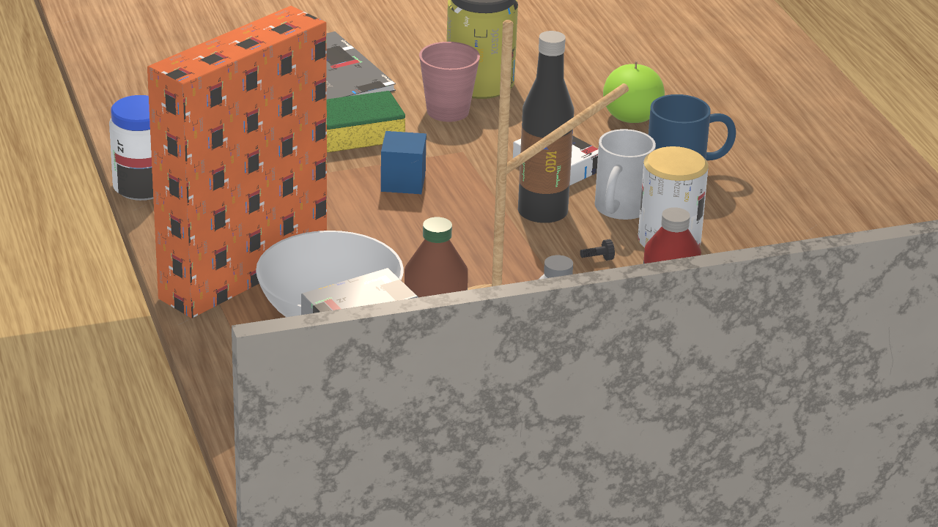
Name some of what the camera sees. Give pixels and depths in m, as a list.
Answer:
- jar [131,148]: 2.800 m
- cup [448,79]: 2.986 m

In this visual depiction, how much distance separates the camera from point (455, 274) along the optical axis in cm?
247.2

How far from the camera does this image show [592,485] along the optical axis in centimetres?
235.2

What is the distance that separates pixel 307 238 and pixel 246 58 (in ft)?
0.814

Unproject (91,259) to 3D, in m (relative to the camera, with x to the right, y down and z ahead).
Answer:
(-0.701, -0.007, 4.442)

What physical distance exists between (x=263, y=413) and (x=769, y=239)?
847mm

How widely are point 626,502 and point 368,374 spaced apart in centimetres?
33.7

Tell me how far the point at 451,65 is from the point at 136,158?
0.459 metres

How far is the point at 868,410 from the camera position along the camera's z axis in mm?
2415

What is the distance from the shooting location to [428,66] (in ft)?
9.796

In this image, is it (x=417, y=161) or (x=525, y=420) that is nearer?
(x=525, y=420)

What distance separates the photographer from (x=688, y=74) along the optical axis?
3157mm

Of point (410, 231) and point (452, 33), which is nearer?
point (410, 231)

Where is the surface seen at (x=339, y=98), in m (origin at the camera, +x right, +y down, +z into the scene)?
(-0.162, -0.207, 2.992)

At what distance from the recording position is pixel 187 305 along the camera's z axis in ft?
8.626

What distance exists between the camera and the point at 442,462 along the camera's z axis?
7.471 feet

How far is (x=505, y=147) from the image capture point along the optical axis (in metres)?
2.522

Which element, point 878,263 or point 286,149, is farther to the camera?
point 286,149
